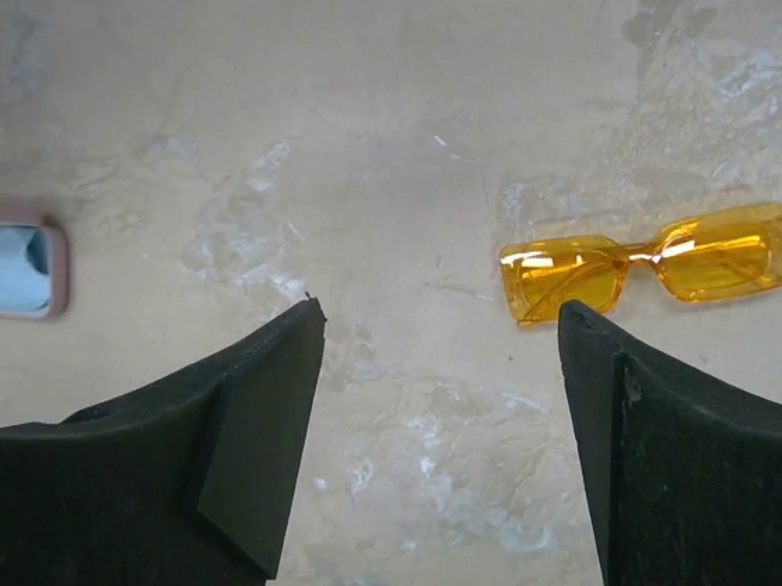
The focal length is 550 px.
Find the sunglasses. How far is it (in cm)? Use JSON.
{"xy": [645, 258], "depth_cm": 28.5}
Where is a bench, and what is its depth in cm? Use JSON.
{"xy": [409, 83], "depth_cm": 34.3}
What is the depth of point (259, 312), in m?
0.373
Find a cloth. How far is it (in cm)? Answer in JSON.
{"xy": [9, 272], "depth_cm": 41.6}
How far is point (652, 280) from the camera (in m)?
0.307
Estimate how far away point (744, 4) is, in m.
0.292
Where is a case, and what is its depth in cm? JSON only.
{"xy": [58, 266], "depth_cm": 41.0}
